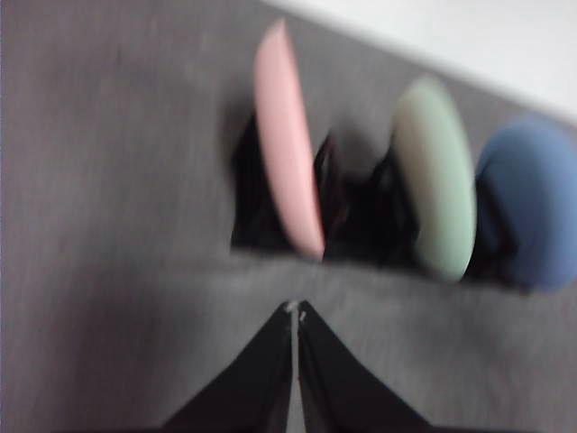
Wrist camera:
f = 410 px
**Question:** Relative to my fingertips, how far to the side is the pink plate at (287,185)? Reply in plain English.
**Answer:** Looks like 7 mm to the left.

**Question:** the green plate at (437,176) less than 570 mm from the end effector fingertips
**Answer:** yep

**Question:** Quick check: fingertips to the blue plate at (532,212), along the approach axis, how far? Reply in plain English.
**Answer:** 283 mm in the pointing direction.

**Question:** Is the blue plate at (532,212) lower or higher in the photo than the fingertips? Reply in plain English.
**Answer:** In the photo, the blue plate at (532,212) appears higher than the fingertips.

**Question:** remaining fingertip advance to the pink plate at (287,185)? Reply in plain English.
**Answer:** The pink plate at (287,185): 171 mm.

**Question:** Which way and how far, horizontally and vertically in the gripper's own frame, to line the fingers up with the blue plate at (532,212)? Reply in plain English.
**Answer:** To center the blue plate at (532,212) on the tool axis, the gripper moves 236 mm to the right and 69 mm down.

